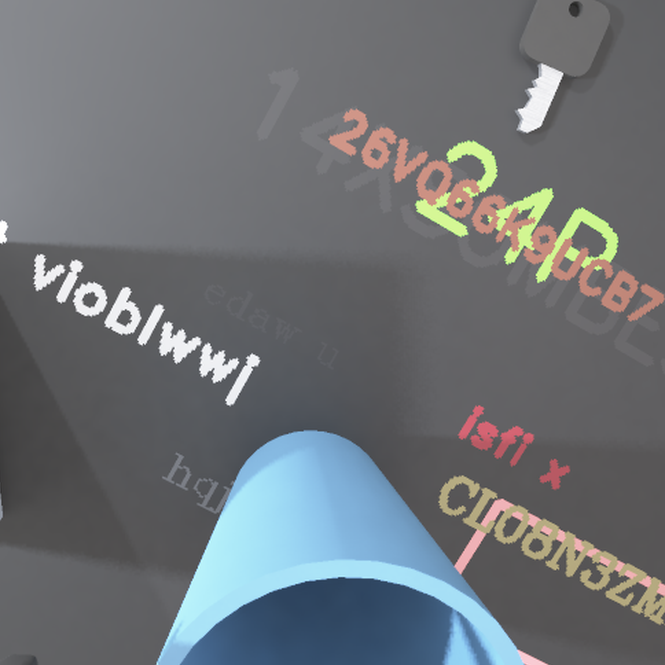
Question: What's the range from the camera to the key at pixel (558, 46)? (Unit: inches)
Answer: Looks like 7.4 inches.

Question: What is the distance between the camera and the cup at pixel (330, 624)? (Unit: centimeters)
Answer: It's 18.8 centimeters away.

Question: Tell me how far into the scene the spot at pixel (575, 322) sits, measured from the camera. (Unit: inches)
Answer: Roughly 8.1 inches from the viewpoint.

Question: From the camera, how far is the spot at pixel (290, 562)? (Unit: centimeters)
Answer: 11.1 centimeters from the camera.

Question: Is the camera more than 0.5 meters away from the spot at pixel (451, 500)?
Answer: no

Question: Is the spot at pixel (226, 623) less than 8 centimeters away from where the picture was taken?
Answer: no

